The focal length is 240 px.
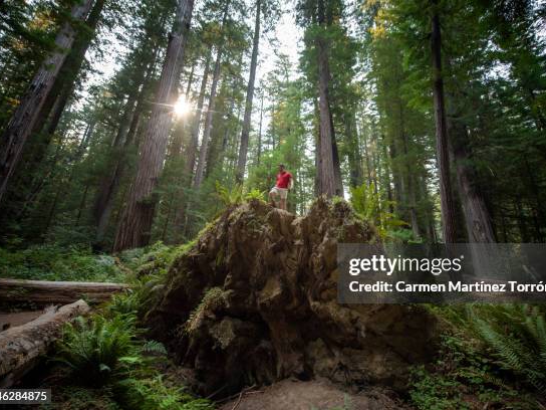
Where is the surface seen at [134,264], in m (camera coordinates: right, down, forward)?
(-3.84, 1.67, 6.96)

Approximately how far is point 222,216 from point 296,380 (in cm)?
303

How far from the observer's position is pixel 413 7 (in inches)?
221

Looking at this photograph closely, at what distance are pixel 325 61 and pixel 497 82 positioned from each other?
772cm

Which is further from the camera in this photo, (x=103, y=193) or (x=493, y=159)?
(x=103, y=193)

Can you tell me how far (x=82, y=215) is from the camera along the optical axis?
21959 mm

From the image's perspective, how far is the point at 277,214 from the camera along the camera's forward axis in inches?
166

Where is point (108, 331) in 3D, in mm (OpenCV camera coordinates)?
(-2341, 1805, 3582)

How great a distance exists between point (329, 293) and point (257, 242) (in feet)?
4.78

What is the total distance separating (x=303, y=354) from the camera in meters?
3.93

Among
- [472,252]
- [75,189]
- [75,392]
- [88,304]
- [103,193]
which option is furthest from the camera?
[75,189]

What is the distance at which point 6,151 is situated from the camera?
7161mm

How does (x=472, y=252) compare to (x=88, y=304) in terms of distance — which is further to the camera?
(x=472, y=252)

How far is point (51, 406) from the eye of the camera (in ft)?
8.67

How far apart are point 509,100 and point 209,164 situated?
20.6 meters

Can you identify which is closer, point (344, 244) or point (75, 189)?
point (344, 244)

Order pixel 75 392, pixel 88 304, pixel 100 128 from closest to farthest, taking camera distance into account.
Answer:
1. pixel 75 392
2. pixel 88 304
3. pixel 100 128

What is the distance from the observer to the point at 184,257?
5.06 metres

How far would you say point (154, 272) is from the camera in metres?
6.17

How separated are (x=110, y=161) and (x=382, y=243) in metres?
16.4

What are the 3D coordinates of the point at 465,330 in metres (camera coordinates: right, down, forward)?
(2.76, 1.79, 3.38)

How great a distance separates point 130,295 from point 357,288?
469 centimetres

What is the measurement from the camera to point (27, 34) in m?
4.69
